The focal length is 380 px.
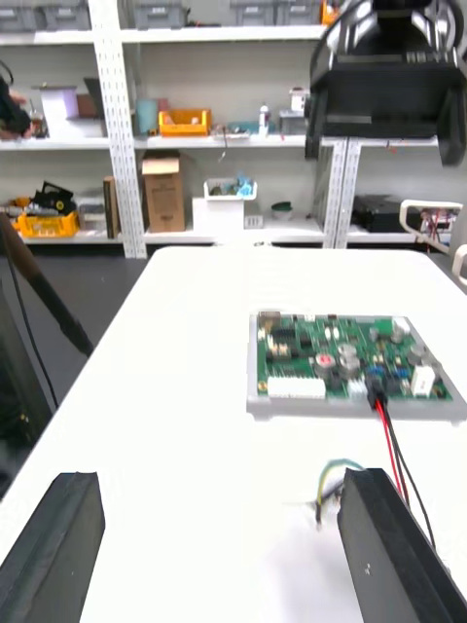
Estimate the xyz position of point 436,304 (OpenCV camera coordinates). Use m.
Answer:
(0.440, -0.013, 0.810)

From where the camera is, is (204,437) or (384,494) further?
(204,437)

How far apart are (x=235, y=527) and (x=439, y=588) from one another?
371 millimetres

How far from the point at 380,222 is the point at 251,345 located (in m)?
2.353

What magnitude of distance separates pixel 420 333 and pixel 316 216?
2158 mm

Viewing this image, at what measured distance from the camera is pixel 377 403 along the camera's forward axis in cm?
32.7

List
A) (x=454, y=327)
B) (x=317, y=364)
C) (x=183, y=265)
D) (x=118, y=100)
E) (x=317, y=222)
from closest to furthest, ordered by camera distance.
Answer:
(x=317, y=364) → (x=454, y=327) → (x=183, y=265) → (x=118, y=100) → (x=317, y=222)

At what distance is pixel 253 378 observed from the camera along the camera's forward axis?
0.372 m

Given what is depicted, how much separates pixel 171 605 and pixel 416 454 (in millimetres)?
326

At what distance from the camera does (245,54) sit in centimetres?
228.7

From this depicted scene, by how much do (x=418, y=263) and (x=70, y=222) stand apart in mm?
2221

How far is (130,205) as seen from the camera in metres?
2.382

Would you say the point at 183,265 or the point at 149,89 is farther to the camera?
the point at 149,89

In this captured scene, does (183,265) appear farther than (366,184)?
No

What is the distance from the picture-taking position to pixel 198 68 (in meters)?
2.338

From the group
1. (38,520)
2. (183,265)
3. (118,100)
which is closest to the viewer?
(38,520)

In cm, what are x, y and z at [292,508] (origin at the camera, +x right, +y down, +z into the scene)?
(6.8, 21.8, 41.5)

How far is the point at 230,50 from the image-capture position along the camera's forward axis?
7.485 feet

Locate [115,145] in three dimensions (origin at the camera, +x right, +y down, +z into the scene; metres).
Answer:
(-0.666, -0.955, 2.201)

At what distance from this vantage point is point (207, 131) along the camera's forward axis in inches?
90.57

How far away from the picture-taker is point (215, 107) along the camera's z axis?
2442 millimetres

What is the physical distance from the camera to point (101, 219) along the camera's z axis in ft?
8.426

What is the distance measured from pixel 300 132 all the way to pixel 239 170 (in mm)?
478
